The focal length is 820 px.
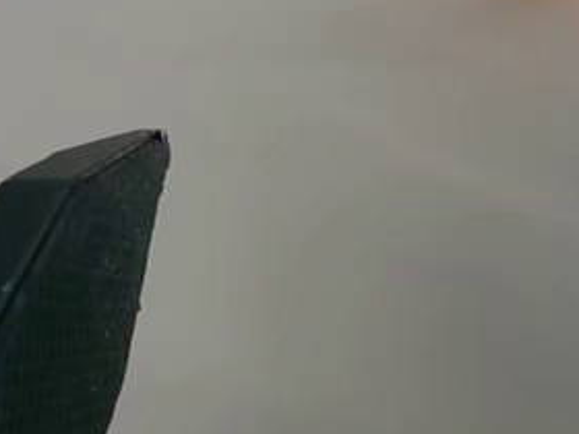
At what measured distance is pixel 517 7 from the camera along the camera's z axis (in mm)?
201

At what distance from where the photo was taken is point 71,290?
0.07 m

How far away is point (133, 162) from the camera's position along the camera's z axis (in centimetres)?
9.1

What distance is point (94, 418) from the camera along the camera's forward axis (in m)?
0.08

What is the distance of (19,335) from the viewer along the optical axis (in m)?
0.07

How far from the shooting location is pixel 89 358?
0.08 m

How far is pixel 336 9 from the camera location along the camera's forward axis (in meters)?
0.20

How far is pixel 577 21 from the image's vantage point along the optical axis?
196 mm
